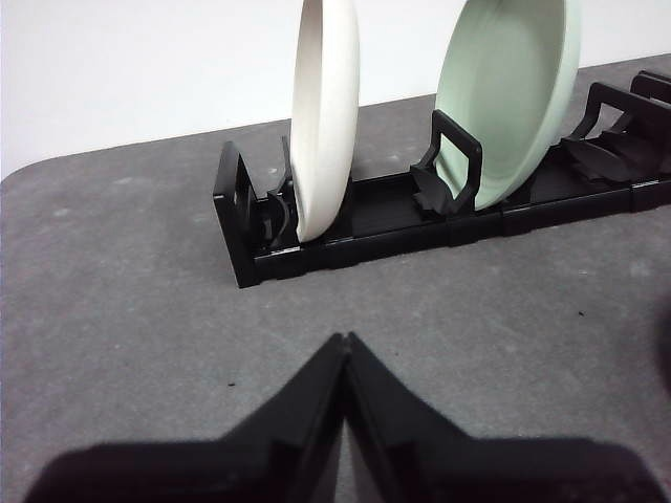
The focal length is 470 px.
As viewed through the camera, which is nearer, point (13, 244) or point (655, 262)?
point (655, 262)

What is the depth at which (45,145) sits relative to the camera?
2.298 feet

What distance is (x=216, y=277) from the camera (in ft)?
1.258

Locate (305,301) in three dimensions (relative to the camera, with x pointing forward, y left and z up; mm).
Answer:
(343, 27, -36)

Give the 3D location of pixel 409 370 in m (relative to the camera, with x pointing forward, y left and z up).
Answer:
(0.277, -0.038, -0.069)

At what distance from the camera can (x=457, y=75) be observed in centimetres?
45.2

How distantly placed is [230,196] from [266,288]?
0.076 m

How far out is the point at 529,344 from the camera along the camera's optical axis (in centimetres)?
28.3

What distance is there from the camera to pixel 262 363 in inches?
11.65

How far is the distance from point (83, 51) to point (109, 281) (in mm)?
417

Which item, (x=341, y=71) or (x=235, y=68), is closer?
(x=341, y=71)

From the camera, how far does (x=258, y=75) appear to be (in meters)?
0.698

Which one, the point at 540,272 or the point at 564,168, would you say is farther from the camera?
the point at 564,168

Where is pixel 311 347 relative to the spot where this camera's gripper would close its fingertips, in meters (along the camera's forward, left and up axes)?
(0.179, 0.021, -0.031)

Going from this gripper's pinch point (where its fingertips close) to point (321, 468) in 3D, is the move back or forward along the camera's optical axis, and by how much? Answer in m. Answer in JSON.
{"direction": "back", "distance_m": 0.034}

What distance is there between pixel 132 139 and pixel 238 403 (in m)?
0.573

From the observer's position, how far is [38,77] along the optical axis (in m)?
0.653

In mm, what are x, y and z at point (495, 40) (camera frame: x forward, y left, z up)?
(413, -131, 183)

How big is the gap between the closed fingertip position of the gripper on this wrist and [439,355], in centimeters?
17.4

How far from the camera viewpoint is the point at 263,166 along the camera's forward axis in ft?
1.918

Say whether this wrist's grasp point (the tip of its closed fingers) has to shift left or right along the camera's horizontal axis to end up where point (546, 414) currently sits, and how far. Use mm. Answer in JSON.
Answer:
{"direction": "right", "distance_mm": 102}

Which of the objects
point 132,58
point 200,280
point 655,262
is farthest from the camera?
point 132,58

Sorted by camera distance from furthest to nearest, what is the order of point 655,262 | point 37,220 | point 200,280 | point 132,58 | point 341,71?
point 132,58
point 37,220
point 200,280
point 655,262
point 341,71

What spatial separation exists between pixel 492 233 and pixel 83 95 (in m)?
0.603

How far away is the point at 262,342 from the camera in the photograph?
0.313 m

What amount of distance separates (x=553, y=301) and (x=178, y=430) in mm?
241

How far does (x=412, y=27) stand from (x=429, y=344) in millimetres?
561
